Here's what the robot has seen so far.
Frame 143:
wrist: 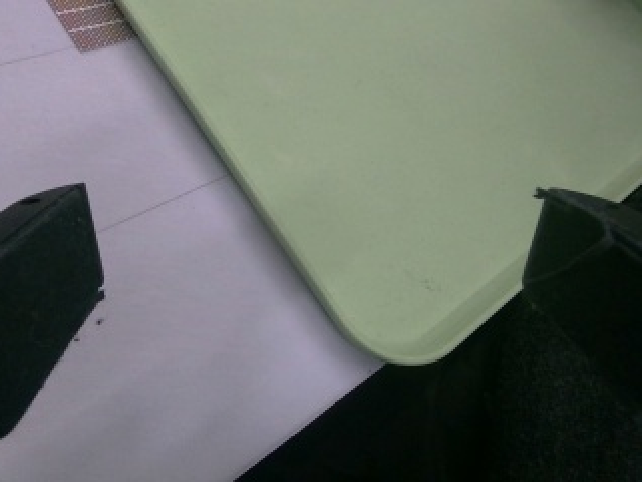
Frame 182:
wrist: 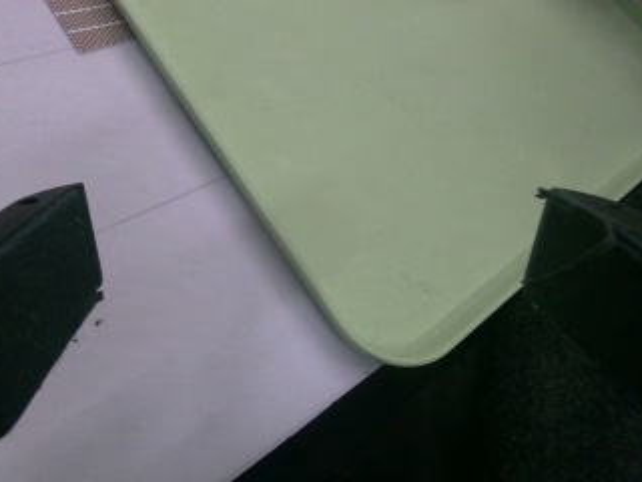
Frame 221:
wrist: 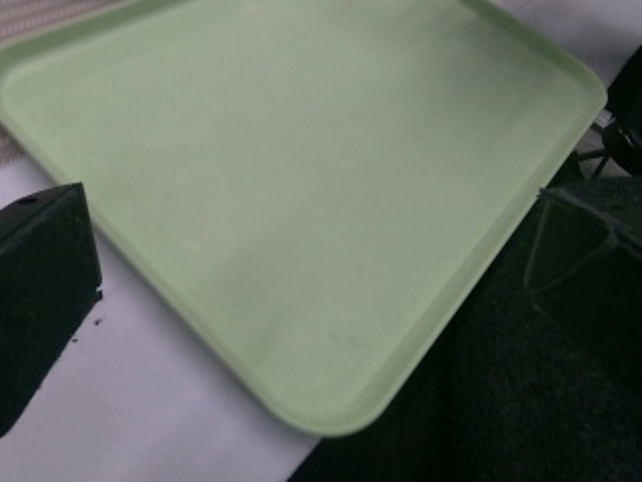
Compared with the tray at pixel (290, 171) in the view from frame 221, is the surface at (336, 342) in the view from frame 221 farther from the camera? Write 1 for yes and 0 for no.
0
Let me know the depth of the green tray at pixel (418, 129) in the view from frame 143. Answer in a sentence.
The green tray at pixel (418, 129) in the view from frame 143 has a depth from the camera of 24.4 cm.
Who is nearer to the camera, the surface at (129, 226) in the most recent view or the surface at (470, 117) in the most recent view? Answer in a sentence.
Comparing how far the surface at (129, 226) in the most recent view and the surface at (470, 117) in the most recent view are from the camera, the nearer is the surface at (129, 226) in the most recent view.
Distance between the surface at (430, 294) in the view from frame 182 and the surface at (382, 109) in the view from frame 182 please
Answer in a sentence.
The surface at (382, 109) in the view from frame 182 lies at a distance from the surface at (430, 294) in the view from frame 182 of about 10.6 cm.
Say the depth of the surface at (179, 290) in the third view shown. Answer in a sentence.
The surface at (179, 290) in the third view shown appears at a camera distance of 19.1 cm.
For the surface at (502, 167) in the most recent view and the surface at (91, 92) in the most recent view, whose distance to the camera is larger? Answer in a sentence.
Comparing how far the surface at (502, 167) in the most recent view and the surface at (91, 92) in the most recent view are from the camera, the farther is the surface at (502, 167) in the most recent view.
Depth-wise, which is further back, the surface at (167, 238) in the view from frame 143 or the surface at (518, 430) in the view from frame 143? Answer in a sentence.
Checking the surface at (167, 238) in the view from frame 143 against the surface at (518, 430) in the view from frame 143, the farther from the camera turns out to be the surface at (518, 430) in the view from frame 143.
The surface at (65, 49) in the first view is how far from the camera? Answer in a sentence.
The camera sees the surface at (65, 49) in the first view at a depth of 19.5 cm.
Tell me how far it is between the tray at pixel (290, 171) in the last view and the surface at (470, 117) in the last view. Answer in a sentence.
The real-world distance between the tray at pixel (290, 171) in the last view and the surface at (470, 117) in the last view is approximately 15.0 cm.
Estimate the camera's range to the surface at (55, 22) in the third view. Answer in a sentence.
From the lens, the surface at (55, 22) in the third view is about 25.5 cm away.
